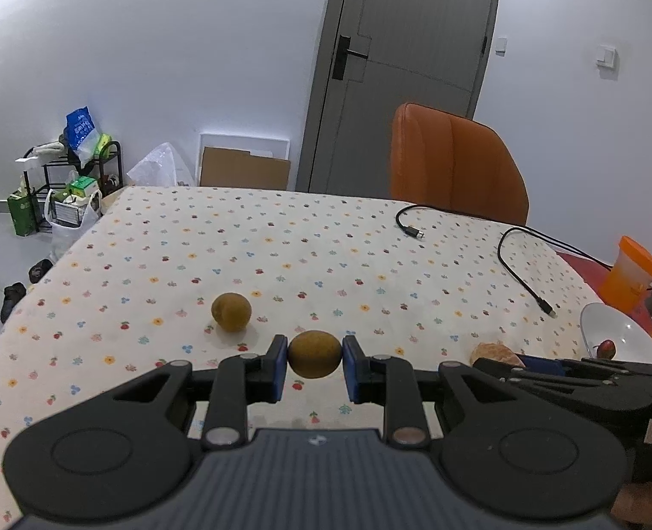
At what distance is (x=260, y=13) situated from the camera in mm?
1125

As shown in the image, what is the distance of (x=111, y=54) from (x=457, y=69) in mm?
1807

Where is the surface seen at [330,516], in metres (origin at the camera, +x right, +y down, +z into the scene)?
(0.001, 0.040, 0.039)

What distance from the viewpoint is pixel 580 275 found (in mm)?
426

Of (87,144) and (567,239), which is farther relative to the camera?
(87,144)

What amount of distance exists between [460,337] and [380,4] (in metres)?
1.597

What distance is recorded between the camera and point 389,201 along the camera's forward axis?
1.500 feet

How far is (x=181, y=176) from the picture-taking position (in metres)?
1.347

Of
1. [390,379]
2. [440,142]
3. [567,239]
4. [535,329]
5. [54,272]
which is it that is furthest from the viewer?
[567,239]

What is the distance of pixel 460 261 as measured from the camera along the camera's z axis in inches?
14.07

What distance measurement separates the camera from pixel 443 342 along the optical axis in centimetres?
23.9

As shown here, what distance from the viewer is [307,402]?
17.8 centimetres

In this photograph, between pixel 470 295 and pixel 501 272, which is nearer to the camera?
pixel 470 295

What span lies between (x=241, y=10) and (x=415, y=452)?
1668 millimetres

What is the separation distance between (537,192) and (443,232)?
990 millimetres

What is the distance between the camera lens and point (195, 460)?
50mm

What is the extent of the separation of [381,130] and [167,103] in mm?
1103

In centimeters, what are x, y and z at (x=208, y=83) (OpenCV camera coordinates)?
(-56.2, -88.1, 128.6)

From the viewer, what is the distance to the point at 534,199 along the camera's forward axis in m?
1.085

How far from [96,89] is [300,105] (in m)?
1.128

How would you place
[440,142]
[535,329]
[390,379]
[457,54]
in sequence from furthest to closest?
1. [457,54]
2. [440,142]
3. [535,329]
4. [390,379]

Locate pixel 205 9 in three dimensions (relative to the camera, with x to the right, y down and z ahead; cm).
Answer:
(-56.1, -121.6, 106.2)
